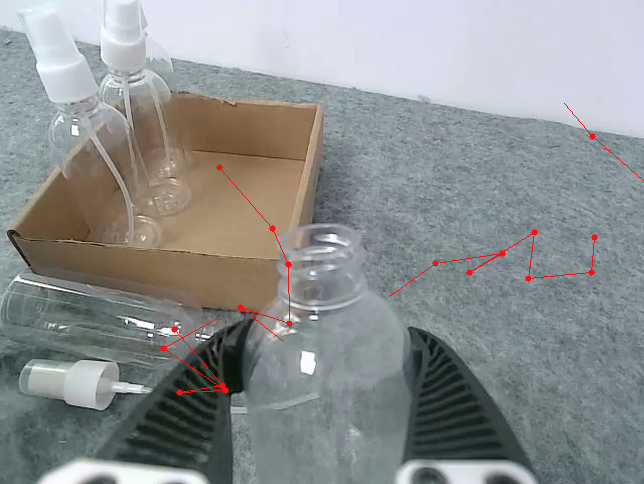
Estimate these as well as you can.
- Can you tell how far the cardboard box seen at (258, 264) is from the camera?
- The camera is 229 millimetres from the cardboard box seen at (258, 264).
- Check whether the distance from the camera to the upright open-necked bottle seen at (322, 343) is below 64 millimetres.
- No.
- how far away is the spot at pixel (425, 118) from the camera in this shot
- The spot at pixel (425, 118) sits about 404 millimetres away.
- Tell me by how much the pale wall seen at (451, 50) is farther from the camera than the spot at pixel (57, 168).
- 117 millimetres farther.
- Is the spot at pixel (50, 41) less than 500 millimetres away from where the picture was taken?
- Yes.
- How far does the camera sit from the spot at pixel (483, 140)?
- Around 386 millimetres.
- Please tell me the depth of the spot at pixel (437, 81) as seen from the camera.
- Its depth is about 409 millimetres.
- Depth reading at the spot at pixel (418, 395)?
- Somewhere near 102 millimetres.
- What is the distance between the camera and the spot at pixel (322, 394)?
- Maybe 111 millimetres.
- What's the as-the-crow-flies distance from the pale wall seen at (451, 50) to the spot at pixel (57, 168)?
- Looks like 315 millimetres.
